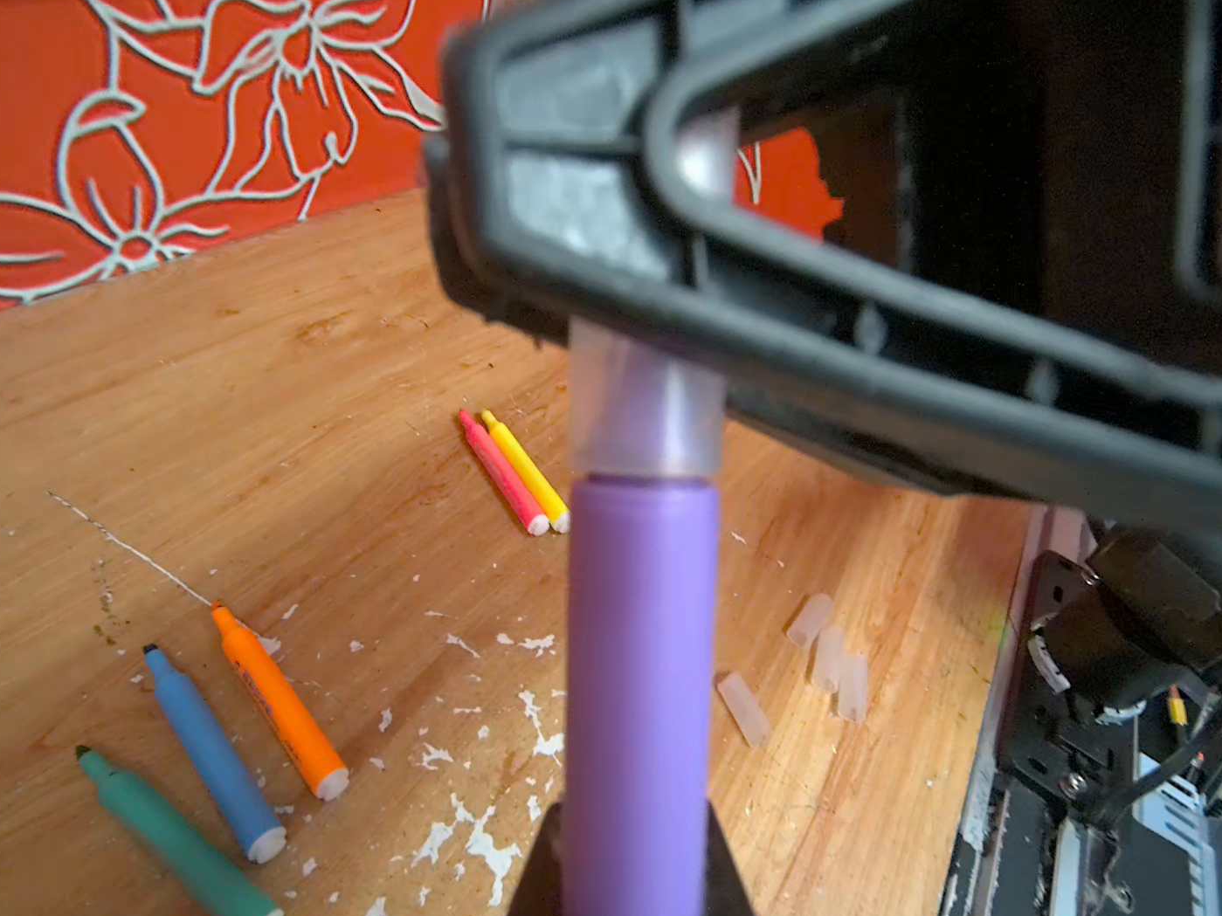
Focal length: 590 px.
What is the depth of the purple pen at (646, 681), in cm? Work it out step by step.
Real size ≈ 1.3 cm
Edge pixels: (568, 680), (709, 682)
Apparent size = √((709 - 568)² + (682 - 680)²) = 141 px
Depth = focal length · real size / apparent size = 590 · 1.3 / 141 = 5.4 cm
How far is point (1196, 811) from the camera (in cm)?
34.8
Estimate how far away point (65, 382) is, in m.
0.408
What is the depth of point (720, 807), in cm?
30.2
